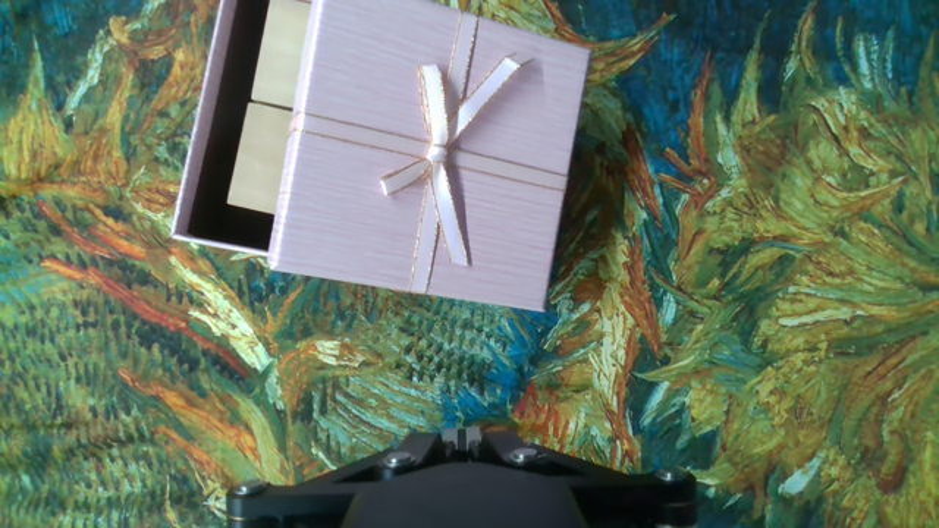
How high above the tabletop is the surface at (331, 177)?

9.4cm.

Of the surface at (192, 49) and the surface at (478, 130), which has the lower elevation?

The surface at (192, 49).

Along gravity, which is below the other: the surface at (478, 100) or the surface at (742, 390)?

The surface at (742, 390).

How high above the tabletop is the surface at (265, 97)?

5.9cm.

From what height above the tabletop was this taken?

42.5cm.

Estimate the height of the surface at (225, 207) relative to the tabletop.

5.7cm.

